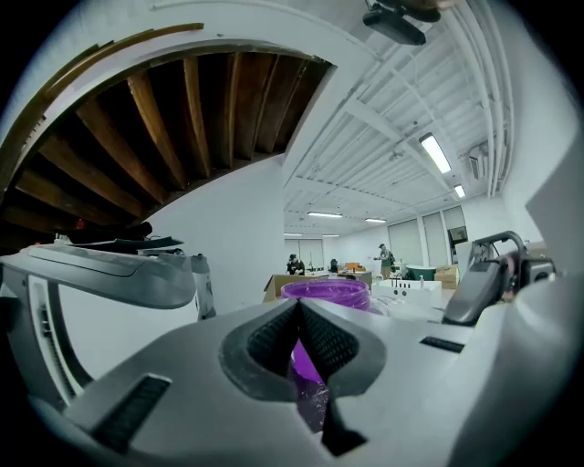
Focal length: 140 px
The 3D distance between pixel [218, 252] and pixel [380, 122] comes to 2196 mm.
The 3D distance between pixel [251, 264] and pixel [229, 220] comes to 526 mm.
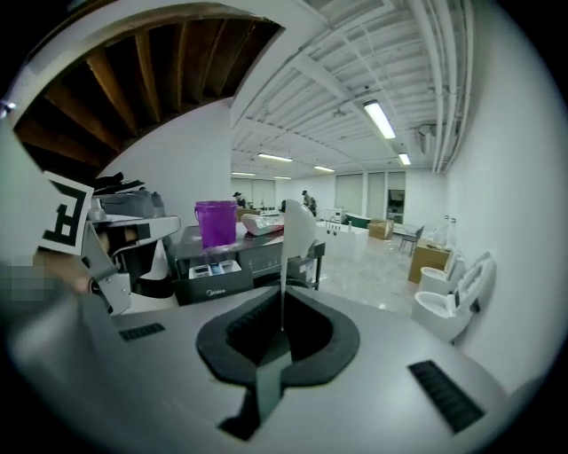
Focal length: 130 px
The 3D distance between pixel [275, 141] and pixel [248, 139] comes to 717 mm.
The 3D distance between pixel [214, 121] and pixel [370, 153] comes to 4160 mm.
